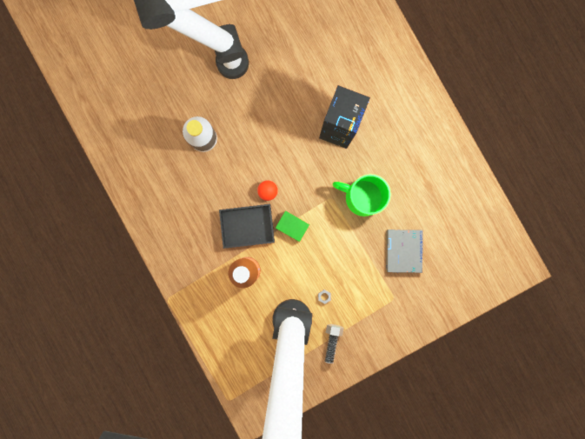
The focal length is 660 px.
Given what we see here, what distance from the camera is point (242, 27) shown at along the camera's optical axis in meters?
1.42

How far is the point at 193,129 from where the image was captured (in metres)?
1.28

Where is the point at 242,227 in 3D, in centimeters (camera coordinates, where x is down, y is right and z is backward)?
(1.7, -10.5, -140.5)

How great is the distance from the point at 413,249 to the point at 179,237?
49.4 centimetres

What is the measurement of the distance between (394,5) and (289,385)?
0.88m

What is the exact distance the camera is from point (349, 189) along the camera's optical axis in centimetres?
131.7

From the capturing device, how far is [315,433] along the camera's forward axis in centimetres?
226.9

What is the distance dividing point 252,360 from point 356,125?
1.792ft

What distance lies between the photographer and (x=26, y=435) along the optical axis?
226.5cm

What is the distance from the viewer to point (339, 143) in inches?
54.11

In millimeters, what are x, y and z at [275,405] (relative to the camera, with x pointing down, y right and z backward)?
(244, -22, -866)

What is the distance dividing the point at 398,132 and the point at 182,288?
0.57m

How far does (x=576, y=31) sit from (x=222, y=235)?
1.62 meters

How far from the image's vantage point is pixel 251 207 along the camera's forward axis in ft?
4.54

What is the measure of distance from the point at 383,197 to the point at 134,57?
61.3 cm

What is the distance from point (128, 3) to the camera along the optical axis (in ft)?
4.67

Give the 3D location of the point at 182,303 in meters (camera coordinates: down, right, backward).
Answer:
(0.179, -0.233, -1.402)

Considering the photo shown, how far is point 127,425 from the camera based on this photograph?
7.438ft
